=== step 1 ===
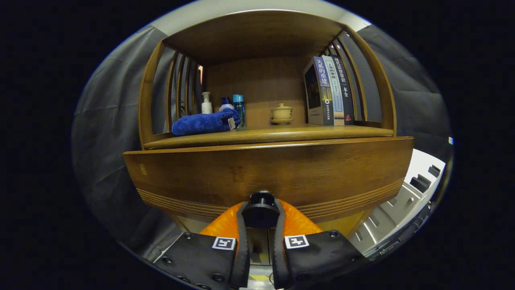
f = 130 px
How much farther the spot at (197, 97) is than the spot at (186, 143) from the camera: 28 cm.
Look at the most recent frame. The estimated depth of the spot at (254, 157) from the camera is 18 cm.
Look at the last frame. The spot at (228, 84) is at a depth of 54 cm.
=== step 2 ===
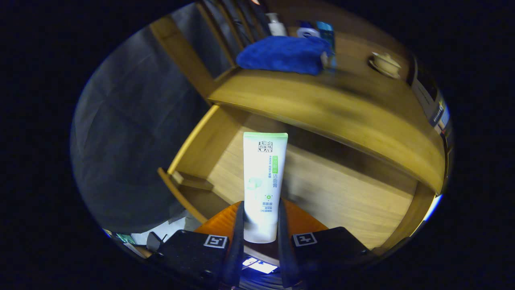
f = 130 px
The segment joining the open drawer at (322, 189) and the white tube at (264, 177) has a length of 17 cm.
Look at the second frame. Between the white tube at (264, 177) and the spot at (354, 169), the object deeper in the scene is the spot at (354, 169).
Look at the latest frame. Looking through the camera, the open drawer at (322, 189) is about 22 cm away.
